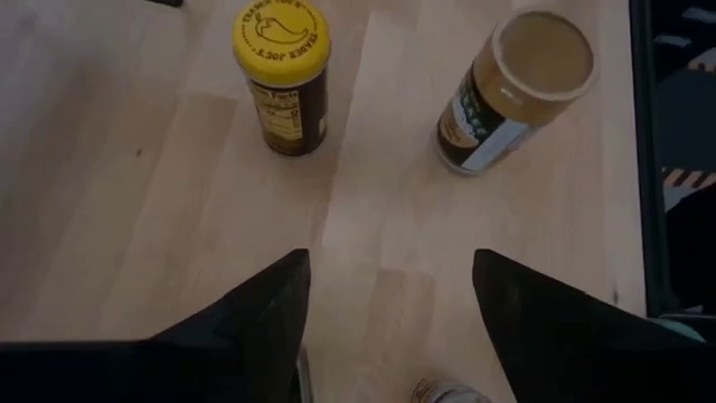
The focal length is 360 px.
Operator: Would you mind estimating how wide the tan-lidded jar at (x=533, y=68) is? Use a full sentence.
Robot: In reality, the tan-lidded jar at (x=533, y=68) is 52 millimetres wide.
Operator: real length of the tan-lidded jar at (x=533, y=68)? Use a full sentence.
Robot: The overall length of the tan-lidded jar at (x=533, y=68) works out to 112 millimetres.
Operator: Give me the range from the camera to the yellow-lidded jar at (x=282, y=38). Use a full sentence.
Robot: Measured from the camera, the yellow-lidded jar at (x=282, y=38) is 177 millimetres away.
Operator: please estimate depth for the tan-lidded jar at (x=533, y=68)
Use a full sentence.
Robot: In camera coordinates, the tan-lidded jar at (x=533, y=68) has a depth of 185 millimetres.
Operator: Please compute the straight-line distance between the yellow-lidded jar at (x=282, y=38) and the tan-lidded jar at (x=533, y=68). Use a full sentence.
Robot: Going straight from the yellow-lidded jar at (x=282, y=38) to the tan-lidded jar at (x=533, y=68) covers 128 millimetres.
